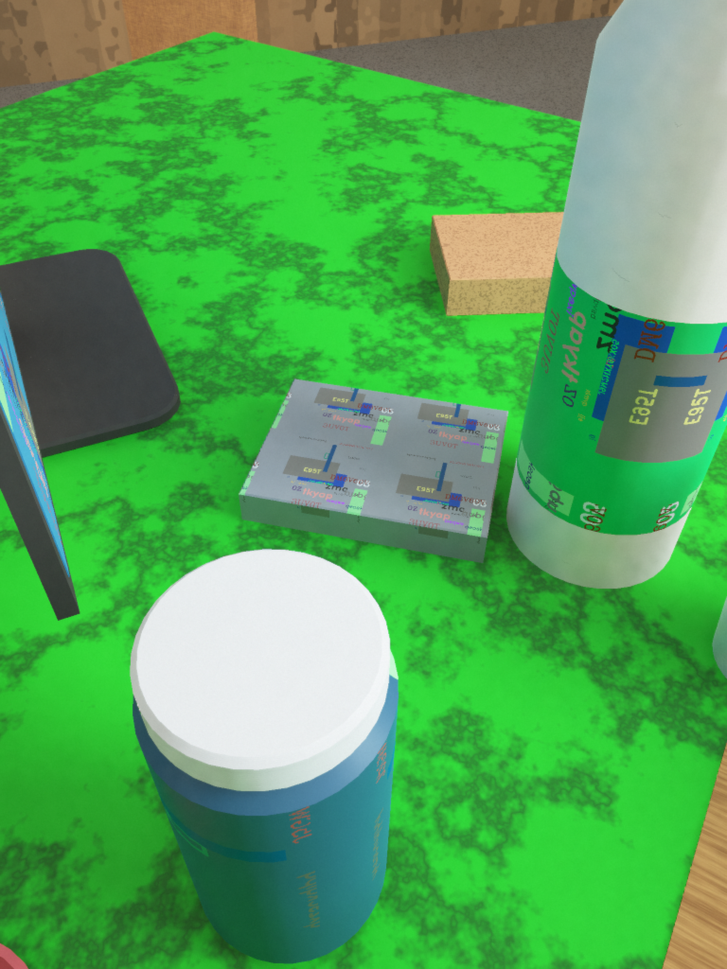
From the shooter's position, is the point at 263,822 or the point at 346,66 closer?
the point at 263,822

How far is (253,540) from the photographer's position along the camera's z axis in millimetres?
423

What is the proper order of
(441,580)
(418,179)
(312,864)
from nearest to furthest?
1. (312,864)
2. (441,580)
3. (418,179)

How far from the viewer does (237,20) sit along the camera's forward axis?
2335mm

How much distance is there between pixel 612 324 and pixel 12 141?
0.704 metres

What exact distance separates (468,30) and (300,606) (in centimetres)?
331.8

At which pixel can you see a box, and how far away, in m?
(379, 469), 0.431 m

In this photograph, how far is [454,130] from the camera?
32.06 inches

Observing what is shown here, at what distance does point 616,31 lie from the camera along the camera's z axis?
263 millimetres

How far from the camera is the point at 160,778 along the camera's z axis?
0.200 metres

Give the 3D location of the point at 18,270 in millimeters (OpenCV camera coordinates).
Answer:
(-254, -158, 595)

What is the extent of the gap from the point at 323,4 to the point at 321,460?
2.851m

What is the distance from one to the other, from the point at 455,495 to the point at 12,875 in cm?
25.5

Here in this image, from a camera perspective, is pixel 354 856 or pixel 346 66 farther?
pixel 346 66

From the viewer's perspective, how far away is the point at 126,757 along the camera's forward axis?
0.337m

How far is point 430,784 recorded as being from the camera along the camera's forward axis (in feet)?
1.082

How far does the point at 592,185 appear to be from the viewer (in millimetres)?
287

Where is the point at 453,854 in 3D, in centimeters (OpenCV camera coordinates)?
(3.5, 14.2, 31.0)
